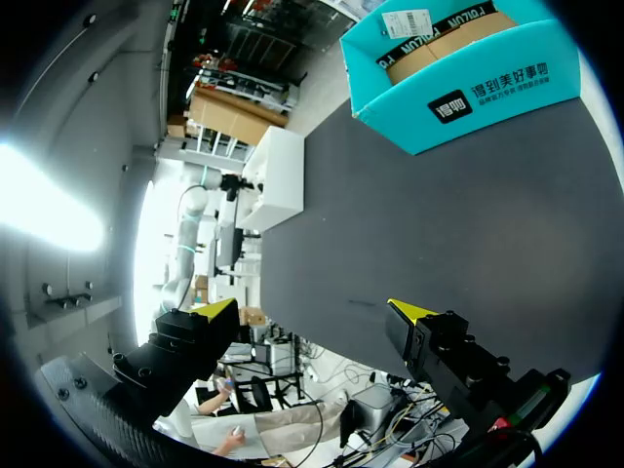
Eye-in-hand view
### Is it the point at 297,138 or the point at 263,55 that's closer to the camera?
The point at 297,138.

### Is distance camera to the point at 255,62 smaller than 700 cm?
Yep.

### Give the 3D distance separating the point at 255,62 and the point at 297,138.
~394.2 cm.

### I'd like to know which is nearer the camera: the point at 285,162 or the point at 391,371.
The point at 391,371.

